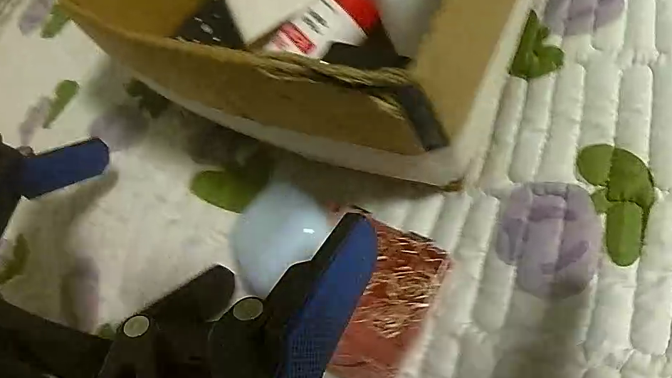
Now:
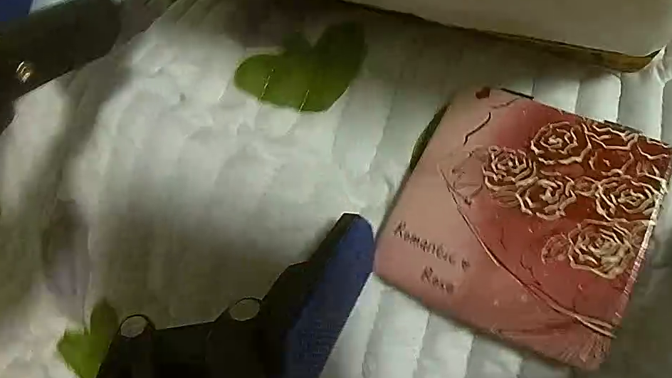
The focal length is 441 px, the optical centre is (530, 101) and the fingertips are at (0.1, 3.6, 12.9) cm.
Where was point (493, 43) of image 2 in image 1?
[355, 169]
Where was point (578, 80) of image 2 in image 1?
[409, 197]
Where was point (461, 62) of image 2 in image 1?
[335, 182]
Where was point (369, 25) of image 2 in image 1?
[275, 153]
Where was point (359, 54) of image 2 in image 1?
[268, 174]
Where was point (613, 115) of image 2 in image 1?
[429, 225]
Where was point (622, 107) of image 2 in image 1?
[439, 218]
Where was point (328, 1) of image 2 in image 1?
[247, 137]
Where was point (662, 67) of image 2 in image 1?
[473, 189]
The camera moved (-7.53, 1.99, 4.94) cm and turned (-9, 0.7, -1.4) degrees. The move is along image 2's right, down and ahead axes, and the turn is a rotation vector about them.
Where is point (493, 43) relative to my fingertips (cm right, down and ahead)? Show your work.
Same point in image 1: (355, 169)
Lens distortion: too large to triangulate
Depth by eye ≈ 14.8 cm
Right of the camera = (x - centre x) * depth / focal length = (493 - 530) * 14.8 / 441 = -1.2 cm
Down from the camera = (y - centre y) * depth / focal length = (43 - 101) * 14.8 / 441 = -1.9 cm
From the fingertips = (right, down, depth) - fingertips = (-1.2, -1.9, 14.8) - (0.1, 3.6, 12.9) = (-1.3, -5.5, 1.9) cm
Would closing now pinch that exact spot? no
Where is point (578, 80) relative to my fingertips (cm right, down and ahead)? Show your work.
Same point in image 1: (409, 197)
Lens distortion: small
Without the rotation = (409, 197) rotated by (9, -0.7, 1.4) degrees = (404, 124)
Parallax in x = 404 - 578 = -174 px
Pixels from centre = 404 - 530 = -126 px
Depth = (focal length * move right - pixels from centre * move ahead) / parallax = (441 * (-7.53) - (-126) * 4.94) / (-174) = (-3320.73 - (-622.44)) / (-174) = -2698.29 / (-174) = 15.5 cm
Right of the camera = (x - centre x) * depth / focal length = (578 - 530) * 15.5 / 441 = 1.7 cm
Down from the camera = (y - centre y) * depth / focal length = (80 - 101) * 15.5 / 441 = -0.7 cm
From the fingertips = (right, down, depth) - fingertips = (1.7, -0.7, 15.5) - (0.1, 3.6, 12.9) = (1.6, -4.3, 2.6) cm
Would closing now pinch that exact spot? no
